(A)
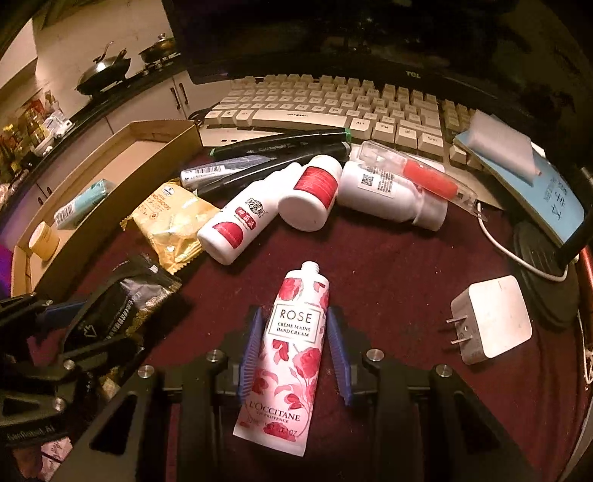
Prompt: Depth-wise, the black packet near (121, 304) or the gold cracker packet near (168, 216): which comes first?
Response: The black packet

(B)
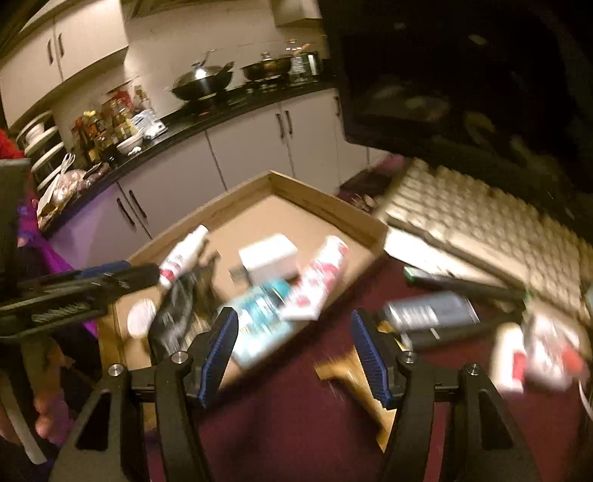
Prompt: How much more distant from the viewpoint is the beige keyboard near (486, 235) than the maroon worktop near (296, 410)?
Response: Approximately 4.8 cm

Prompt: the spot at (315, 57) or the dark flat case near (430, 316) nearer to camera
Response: The dark flat case near (430, 316)

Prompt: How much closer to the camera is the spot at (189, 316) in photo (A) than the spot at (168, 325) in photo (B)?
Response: 2.8 cm

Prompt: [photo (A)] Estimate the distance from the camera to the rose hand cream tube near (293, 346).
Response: Approximately 10.1 cm

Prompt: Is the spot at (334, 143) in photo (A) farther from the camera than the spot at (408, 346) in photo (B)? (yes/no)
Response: Yes

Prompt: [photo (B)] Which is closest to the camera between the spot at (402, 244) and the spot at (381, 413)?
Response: The spot at (381, 413)

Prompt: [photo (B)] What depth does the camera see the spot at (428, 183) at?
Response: Approximately 25.2 cm

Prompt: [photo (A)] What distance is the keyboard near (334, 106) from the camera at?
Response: Approximately 22.6 cm

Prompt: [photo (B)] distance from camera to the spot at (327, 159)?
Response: Approximately 133.8 cm

